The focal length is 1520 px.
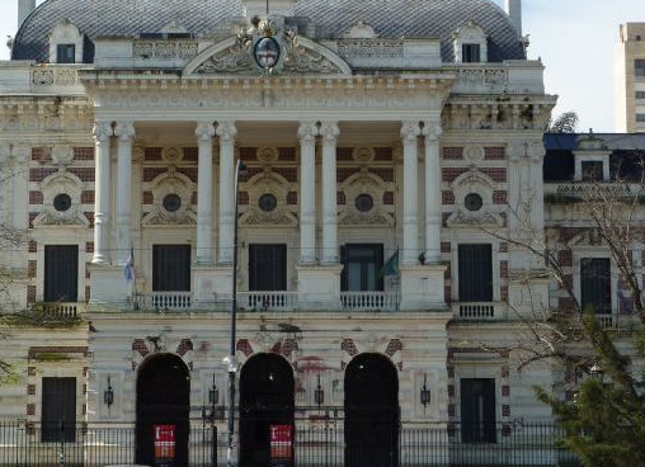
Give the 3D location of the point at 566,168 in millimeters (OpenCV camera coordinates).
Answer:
(10885, -2915, 67939)

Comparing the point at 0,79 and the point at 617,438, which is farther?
the point at 0,79

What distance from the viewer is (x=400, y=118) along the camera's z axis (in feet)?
194

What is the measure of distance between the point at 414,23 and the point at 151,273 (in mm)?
15292

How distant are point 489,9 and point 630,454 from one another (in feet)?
95.3

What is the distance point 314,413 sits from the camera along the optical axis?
56.8 metres

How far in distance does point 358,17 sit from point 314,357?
15556mm

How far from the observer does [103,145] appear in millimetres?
59112

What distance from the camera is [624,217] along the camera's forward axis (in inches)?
2538

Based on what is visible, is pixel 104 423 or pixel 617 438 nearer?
pixel 617 438

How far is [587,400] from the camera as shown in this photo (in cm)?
4126

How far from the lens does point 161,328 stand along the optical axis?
188 feet

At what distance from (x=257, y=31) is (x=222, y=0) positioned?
6.69 metres

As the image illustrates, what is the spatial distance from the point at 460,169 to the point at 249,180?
8.66 meters

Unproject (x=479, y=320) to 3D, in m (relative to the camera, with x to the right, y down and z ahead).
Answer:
(6.28, 3.48, 61.20)

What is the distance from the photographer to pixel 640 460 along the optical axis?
133 feet

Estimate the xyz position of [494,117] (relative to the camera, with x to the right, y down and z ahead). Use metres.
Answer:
(7.05, -4.76, 62.39)

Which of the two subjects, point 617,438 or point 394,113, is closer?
point 617,438

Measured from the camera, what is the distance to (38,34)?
211ft

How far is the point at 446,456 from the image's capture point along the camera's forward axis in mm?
56582

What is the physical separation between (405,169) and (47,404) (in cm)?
1698
